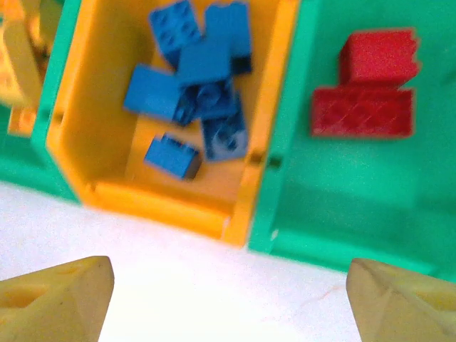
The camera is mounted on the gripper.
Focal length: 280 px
Prompt: If you cropped inward from the left edge of this photo, which would be cut off first, the red lego @ (345, 112) or the blue brick @ (173, 23)?
Response: the blue brick

Prompt: Cropping away the lower part of the picture bit by bit, which of the red lego @ (345, 112) or the blue brick @ (173, 23) is the last to remain?
Response: the blue brick

Prompt: A curtain drawn sideways across the camera's view hides the blue brick @ (173, 23) sooner than the red lego @ (345, 112). Was it drawn from the left or right?
Response: left

